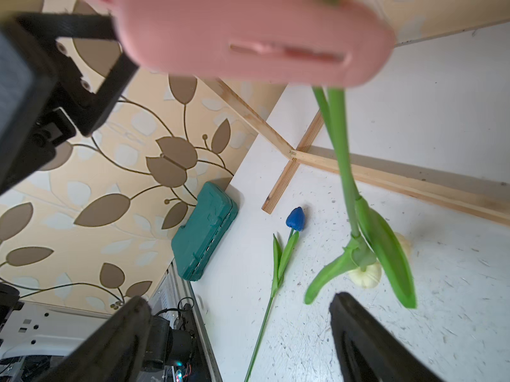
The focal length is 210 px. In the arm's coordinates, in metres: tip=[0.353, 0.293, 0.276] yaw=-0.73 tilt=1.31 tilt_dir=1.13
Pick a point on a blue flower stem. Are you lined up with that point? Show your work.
Blue flower stem: at (265, 319)
Where the gripper would land if lowered straight down: (418, 359)
Error right in the image ≈ -0.209 m
Error up in the image ≈ 0.066 m
Image right, in the arm's axes = (cos(yaw), sin(yaw)) = (cos(-0.73), sin(-0.73)) = (0.745, -0.667)
Image up, in the arm's axes = (-sin(yaw), cos(yaw)) = (0.667, 0.745)
Move = error right * image right + error up * image up = -0.209 * (0.745, -0.667) + 0.066 * (0.667, 0.745) = (-0.112, 0.189) m
Goal = tip + move = (0.353, 0.293) + (-0.112, 0.189) = (0.241, 0.482) m
Length of the move = sqrt((-0.112)^2 + 0.189^2) = 0.220 m
Lined up (within 0.02 m)? 0.220 >= 0.02, so no
